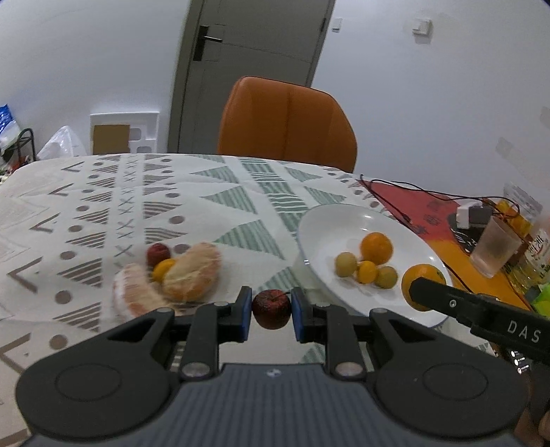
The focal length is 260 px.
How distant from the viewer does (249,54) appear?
4.537 ft

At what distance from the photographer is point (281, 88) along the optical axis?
2.443 feet

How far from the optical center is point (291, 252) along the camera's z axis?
303mm

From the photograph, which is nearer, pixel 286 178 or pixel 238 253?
pixel 238 253

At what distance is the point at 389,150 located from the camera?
1.067m

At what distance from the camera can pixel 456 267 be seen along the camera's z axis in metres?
0.384

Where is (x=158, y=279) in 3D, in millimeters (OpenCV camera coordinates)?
(-103, 49, 210)

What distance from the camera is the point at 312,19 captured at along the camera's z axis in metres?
1.329

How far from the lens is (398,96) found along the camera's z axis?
0.974 m

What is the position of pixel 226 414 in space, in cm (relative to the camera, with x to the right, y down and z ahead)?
(-1.0, 3.9, 4.3)

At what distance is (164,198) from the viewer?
12.39 inches

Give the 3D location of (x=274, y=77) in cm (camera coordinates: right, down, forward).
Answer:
(-0.4, -96.0, 152.3)

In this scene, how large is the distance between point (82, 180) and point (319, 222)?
1.179 ft

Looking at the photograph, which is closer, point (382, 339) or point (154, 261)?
point (382, 339)

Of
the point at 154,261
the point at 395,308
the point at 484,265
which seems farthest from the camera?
the point at 484,265

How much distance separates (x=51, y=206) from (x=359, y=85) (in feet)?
4.597

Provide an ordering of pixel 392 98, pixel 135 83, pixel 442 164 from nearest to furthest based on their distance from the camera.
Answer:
pixel 442 164
pixel 392 98
pixel 135 83

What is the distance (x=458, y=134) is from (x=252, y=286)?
0.920m

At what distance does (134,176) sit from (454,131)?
986mm

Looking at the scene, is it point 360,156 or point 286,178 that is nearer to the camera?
point 286,178

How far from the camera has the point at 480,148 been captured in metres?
0.648

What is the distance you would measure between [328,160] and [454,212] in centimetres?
43.6

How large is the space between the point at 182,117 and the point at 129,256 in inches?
59.21
